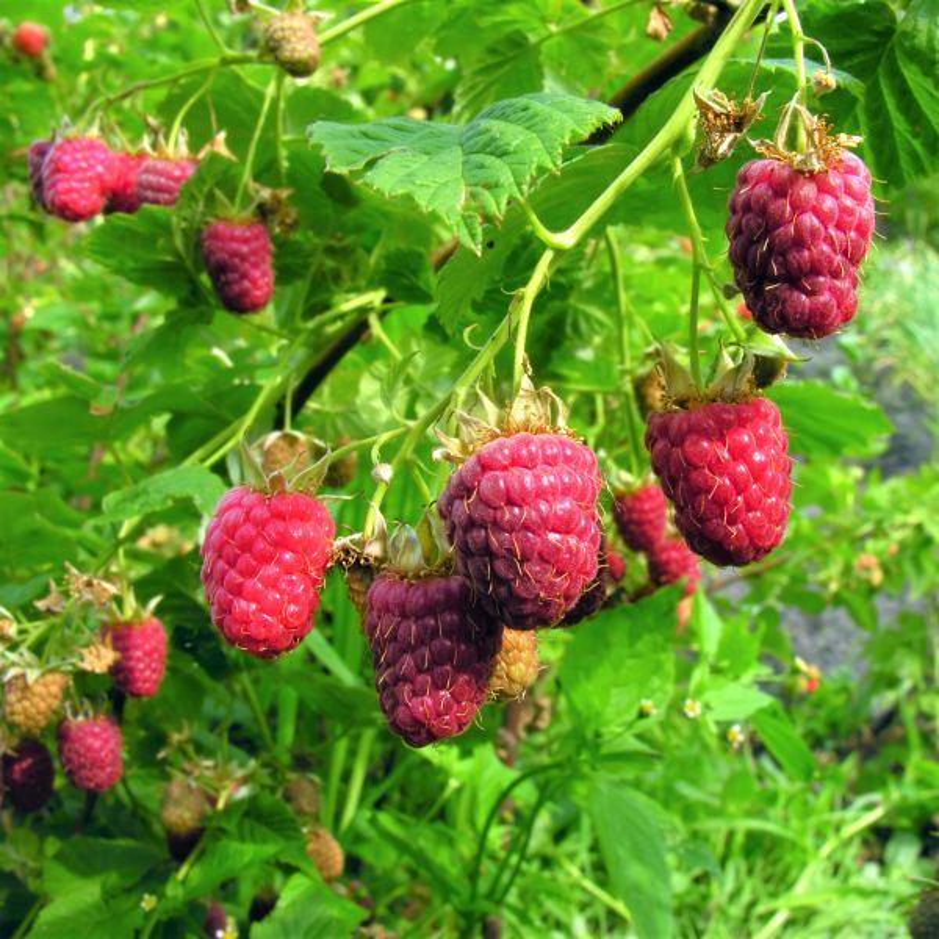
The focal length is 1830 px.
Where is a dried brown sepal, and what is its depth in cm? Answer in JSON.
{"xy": [814, 146], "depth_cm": 23.5}
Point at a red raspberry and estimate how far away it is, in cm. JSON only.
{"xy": [526, 525], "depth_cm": 22.7}
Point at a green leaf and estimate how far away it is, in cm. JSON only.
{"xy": [465, 157], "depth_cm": 24.4}
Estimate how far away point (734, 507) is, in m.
0.24
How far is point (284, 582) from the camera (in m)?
0.26
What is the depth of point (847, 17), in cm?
29.0
